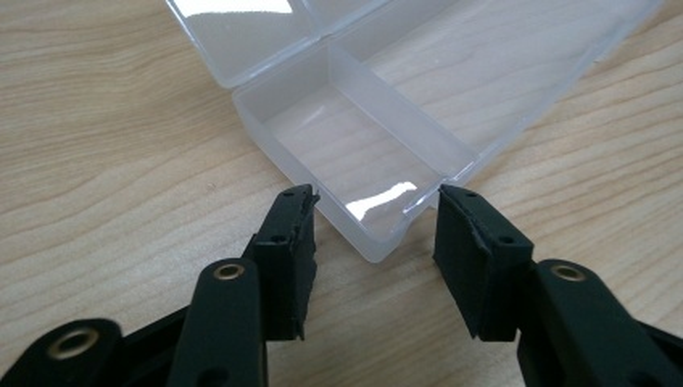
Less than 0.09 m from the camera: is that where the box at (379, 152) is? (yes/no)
no

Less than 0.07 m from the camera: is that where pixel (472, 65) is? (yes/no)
no

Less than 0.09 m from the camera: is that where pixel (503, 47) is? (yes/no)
no

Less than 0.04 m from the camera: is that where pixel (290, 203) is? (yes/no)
no

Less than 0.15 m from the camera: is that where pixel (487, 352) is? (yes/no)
yes

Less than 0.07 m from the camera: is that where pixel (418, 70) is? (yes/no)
no

